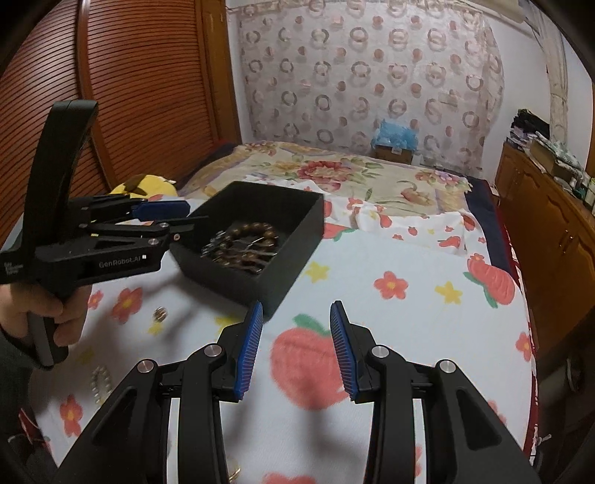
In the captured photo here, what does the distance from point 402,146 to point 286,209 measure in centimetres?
169.6

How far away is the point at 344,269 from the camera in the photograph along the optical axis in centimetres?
23.5

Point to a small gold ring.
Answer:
(161,315)

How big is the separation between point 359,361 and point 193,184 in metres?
1.072

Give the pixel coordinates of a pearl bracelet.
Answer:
(100, 384)

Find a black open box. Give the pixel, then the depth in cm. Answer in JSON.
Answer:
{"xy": [298, 231], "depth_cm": 19.9}

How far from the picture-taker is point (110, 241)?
0.334ft

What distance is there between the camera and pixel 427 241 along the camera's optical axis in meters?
0.616

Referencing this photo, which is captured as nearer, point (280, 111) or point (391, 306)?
point (391, 306)

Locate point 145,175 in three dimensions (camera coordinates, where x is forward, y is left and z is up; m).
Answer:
(0.649, 0.530, 0.265)

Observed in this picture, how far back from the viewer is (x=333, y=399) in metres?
0.142

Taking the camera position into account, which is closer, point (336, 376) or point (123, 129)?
point (336, 376)

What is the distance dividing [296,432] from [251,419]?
0.034 meters

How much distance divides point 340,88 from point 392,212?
1436 millimetres

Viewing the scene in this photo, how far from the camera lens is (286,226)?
0.277 meters

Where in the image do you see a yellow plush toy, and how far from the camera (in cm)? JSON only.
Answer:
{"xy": [147, 184], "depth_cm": 63.4}

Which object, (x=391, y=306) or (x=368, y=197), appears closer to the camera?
(x=391, y=306)

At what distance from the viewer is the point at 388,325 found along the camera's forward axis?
18.2cm

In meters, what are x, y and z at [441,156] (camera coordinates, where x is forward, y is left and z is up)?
(1.511, -1.206, 0.791)

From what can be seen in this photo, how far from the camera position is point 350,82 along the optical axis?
57.60 inches

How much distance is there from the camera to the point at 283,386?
0.153 m

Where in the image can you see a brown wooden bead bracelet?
(257, 229)
